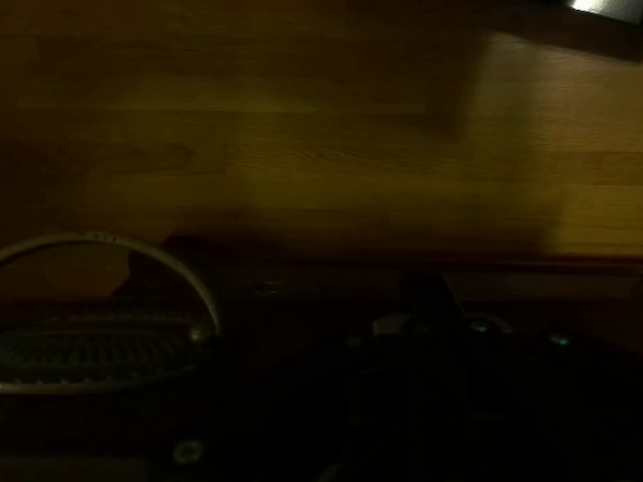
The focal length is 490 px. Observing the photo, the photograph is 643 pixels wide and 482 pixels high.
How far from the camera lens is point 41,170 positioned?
90.6cm

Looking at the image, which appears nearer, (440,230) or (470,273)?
(470,273)

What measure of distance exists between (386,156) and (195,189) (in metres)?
0.348

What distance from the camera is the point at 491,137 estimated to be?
0.831 m

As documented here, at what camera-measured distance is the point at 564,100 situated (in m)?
0.804

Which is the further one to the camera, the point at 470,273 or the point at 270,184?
the point at 270,184

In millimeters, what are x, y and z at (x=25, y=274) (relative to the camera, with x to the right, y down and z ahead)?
(-583, 67, 992)

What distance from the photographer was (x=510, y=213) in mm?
879

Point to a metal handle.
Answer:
(90, 238)

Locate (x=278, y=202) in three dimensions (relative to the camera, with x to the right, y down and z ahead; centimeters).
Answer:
(-7.7, -7.0, 89.8)

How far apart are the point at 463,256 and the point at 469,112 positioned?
0.264 metres

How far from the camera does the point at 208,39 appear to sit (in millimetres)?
807

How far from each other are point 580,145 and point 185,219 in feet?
2.336

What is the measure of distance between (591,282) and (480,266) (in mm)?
161

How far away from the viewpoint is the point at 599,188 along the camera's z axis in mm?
854

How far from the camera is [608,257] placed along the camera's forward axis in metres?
0.900

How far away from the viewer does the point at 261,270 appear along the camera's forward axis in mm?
748
